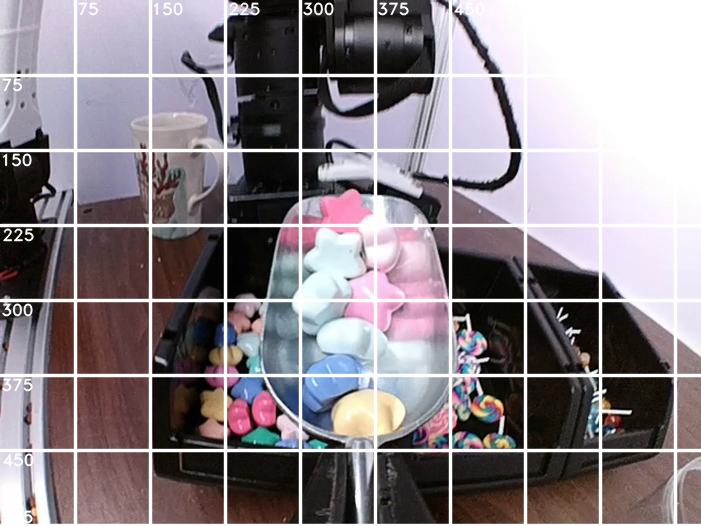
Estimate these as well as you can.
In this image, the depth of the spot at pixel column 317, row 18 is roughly 18.8 centimeters.
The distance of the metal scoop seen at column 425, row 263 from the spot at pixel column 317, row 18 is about 16.3 centimeters.
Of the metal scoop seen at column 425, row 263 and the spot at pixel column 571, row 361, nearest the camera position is the metal scoop seen at column 425, row 263.
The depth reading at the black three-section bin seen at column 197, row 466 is 15.7 centimeters.
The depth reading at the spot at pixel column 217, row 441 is 16.2 centimeters.
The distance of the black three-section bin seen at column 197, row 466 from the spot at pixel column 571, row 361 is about 23.0 centimeters.
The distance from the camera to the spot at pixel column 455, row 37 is 69.7 centimeters.
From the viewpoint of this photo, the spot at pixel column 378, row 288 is 12.7 centimeters away.
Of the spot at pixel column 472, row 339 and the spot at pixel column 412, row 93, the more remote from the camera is the spot at pixel column 472, row 339.
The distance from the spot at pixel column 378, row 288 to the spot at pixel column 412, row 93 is 13.1 centimeters.
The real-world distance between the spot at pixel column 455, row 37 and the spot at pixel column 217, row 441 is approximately 84.0 centimeters.
